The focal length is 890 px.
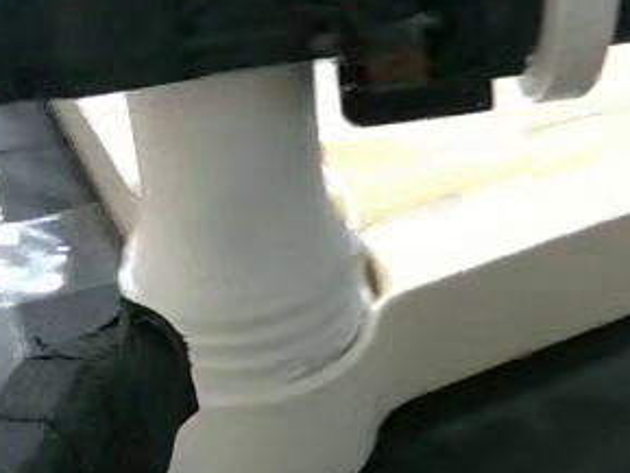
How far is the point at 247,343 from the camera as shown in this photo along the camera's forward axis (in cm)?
17.5

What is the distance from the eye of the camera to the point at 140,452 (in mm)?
92

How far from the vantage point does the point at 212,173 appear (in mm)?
158

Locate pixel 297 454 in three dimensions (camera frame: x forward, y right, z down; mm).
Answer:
(187, -4, 46)

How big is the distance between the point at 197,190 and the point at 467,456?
93 millimetres

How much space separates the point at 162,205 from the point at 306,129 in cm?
3.1

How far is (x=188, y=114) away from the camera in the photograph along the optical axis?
148 millimetres

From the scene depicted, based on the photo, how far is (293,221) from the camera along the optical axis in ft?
0.554

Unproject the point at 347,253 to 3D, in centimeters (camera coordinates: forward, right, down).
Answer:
(18.4, 0.7, 0.4)

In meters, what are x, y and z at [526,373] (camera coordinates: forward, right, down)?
(0.227, 0.055, 0.036)

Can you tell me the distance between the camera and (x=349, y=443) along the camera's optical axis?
195mm

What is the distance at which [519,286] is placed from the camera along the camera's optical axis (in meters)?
0.209

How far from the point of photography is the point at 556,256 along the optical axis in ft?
0.686

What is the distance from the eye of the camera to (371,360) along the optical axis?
0.633 ft

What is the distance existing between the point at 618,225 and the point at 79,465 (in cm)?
16.6

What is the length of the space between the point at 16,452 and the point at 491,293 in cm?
14.7
